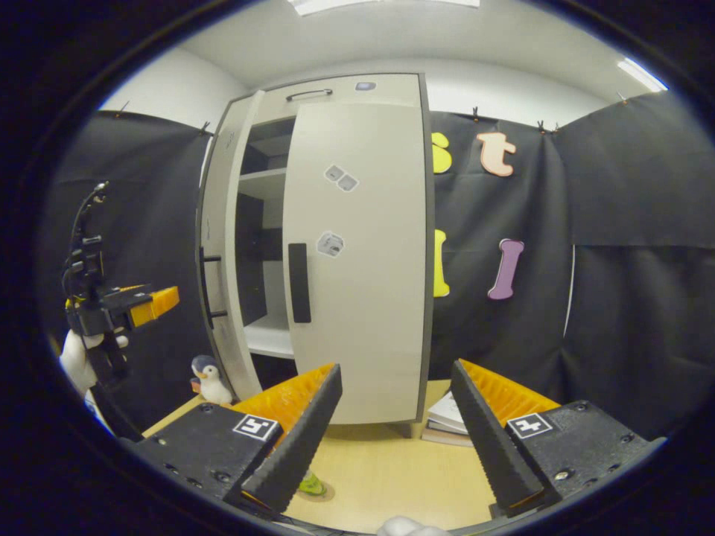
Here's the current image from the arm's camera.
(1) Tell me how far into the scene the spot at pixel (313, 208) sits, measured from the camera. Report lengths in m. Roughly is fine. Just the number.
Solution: 0.40
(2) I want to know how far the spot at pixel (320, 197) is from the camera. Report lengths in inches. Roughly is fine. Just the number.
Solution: 16
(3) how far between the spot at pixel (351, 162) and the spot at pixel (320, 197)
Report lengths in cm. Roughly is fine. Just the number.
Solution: 9
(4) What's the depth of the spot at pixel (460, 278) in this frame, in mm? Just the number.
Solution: 917
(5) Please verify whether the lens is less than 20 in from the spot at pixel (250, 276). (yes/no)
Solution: no
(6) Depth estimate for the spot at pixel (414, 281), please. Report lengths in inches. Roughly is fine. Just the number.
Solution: 16
